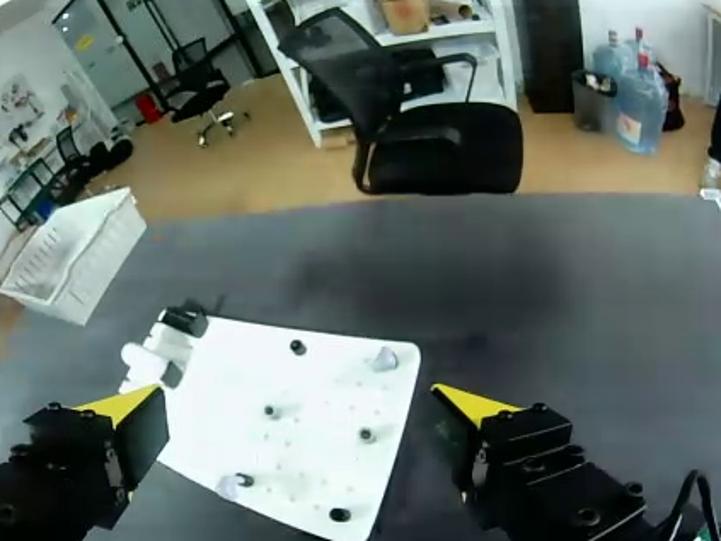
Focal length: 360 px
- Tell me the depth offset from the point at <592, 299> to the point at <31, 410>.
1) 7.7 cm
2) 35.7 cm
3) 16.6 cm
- 1) 7.7 cm
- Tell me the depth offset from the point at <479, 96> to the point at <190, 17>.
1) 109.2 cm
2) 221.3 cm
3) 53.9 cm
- 1) 109.2 cm
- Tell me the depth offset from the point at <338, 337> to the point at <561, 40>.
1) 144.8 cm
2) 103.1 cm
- 2) 103.1 cm
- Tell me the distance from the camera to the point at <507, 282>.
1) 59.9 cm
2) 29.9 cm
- 2) 29.9 cm
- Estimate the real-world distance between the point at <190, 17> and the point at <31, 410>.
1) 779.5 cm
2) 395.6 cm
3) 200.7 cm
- 2) 395.6 cm
